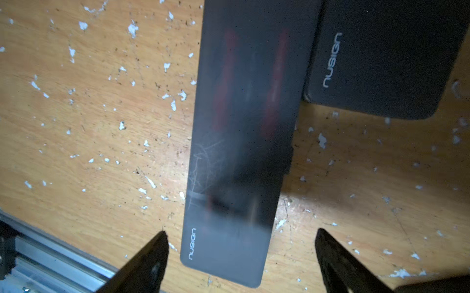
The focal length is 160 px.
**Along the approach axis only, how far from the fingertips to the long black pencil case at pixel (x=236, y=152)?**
About 0.036 metres

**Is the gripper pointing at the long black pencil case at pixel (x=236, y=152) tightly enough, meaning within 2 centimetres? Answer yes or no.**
No

